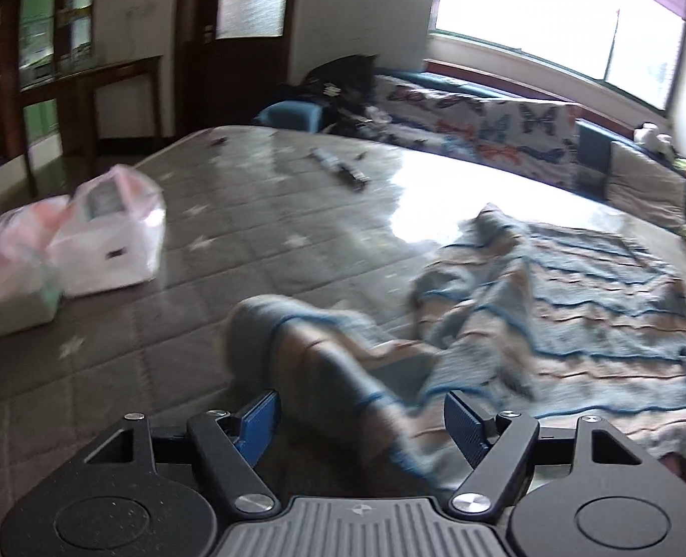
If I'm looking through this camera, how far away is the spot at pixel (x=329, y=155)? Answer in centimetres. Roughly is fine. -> The spot at pixel (x=329, y=155) sits about 53 cm away.
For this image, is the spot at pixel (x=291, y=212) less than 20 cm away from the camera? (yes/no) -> No.
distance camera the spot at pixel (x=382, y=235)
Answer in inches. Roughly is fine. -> It's roughly 14 in from the lens.
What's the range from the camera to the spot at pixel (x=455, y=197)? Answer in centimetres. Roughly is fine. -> Somewhere near 46 cm.
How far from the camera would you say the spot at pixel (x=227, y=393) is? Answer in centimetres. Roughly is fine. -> Roughly 20 cm from the viewpoint.
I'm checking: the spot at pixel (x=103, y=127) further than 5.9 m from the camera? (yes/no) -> No.
